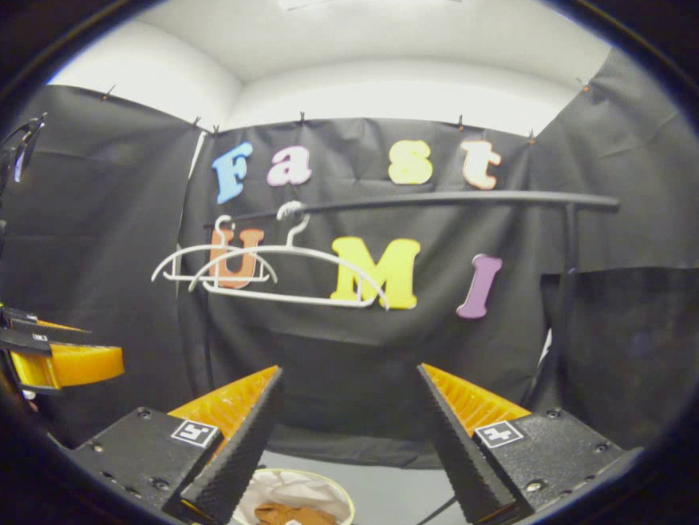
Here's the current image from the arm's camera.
Compute the norm of the vector from the surface at <195, 127> to the surface at <215, 202>. A rough figure will do. -> ~0.52 meters
How long would a straight line from the surface at <509, 173> to the surface at <146, 350> be? A rough figure will do. -> Somewhere around 1.91 meters.
Can you tell how far the surface at <195, 127> is from the camera? A rough figure will do. -> It's 1.01 meters away.
Of the surface at <509, 173> and the surface at <377, 97>, which lies nearer to the camera? -> Looks like the surface at <509, 173>.
How far does the surface at <146, 350> lie from the point of view of this shot? A rough figure will do. -> Roughly 0.80 meters.
